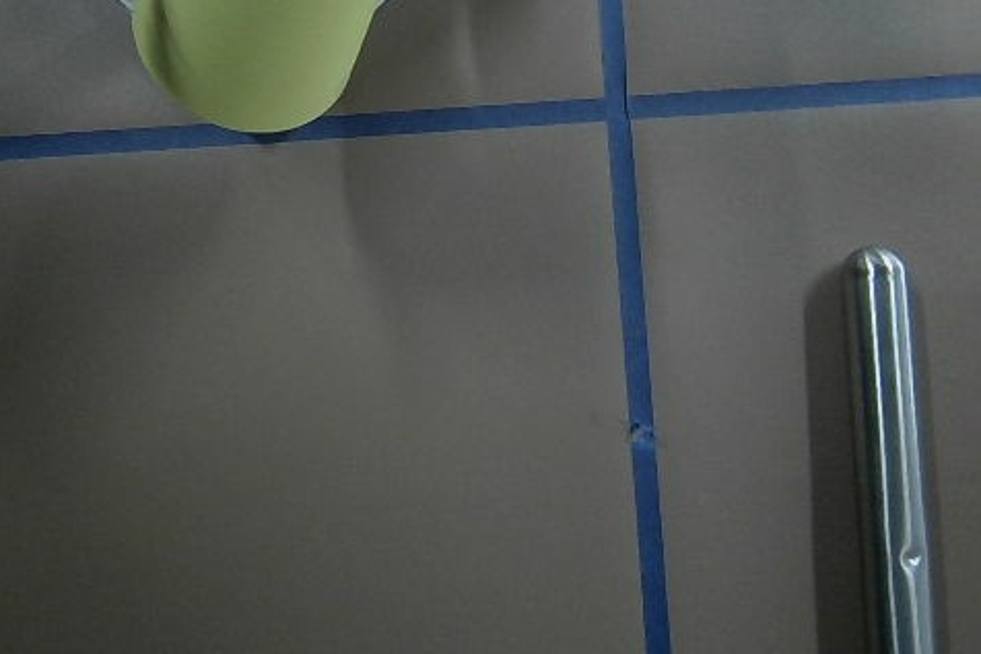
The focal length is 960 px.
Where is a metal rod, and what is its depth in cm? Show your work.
Location: (891, 483)
Opposite edges: (860, 484), (928, 481)
Span in the image = √((928 - 860)² + (484 - 481)²) = 68 px
Physical span ≈ 2.6 cm
Depth = focal length × physical span / span in the image = 960 × 2.6 / 68 = 36.7 cm
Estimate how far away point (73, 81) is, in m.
0.41
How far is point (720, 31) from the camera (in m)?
0.40
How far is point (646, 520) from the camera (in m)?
0.39
